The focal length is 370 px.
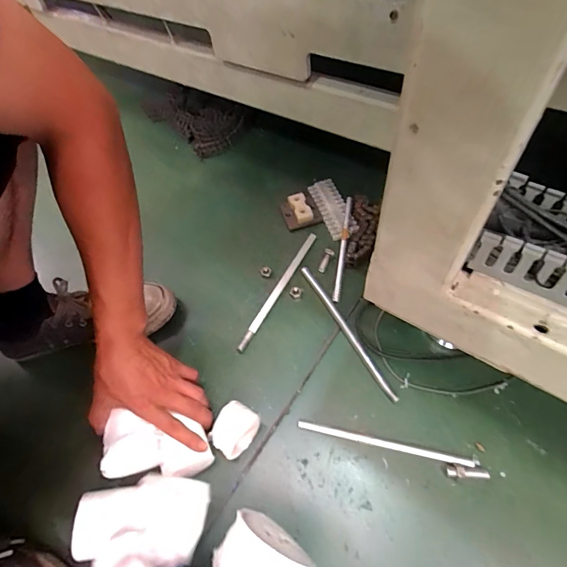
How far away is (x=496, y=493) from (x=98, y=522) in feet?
1.542

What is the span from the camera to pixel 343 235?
2.159 ft

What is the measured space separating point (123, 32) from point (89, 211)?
0.595 metres

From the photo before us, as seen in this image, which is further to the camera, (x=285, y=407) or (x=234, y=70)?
(x=234, y=70)

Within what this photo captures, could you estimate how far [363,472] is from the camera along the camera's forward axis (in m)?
0.458

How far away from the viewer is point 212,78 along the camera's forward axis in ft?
2.257

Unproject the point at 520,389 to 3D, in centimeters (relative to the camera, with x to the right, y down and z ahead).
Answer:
(31.8, 14.2, 49.2)

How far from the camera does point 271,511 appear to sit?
451 mm

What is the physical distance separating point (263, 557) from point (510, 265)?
364mm

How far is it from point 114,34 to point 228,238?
0.498 m

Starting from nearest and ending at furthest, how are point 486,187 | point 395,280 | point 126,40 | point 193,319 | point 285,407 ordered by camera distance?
point 486,187 → point 395,280 → point 285,407 → point 193,319 → point 126,40

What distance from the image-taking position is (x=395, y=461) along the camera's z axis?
0.461m

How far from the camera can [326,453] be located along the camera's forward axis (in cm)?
47.4

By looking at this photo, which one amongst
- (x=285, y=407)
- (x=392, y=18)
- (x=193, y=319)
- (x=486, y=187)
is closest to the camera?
(x=486, y=187)

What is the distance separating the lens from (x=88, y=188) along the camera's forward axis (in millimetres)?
340

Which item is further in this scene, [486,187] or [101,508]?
[101,508]

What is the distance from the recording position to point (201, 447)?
0.442 m

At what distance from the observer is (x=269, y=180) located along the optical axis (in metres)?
0.783

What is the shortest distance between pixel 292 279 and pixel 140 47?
57.1 centimetres

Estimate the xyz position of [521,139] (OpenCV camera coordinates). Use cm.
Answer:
(13.7, -8.3, 21.1)

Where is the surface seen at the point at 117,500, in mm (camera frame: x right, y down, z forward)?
(-201, 262, 443)

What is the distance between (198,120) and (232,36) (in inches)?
11.94

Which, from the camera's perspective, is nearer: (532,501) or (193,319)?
(532,501)
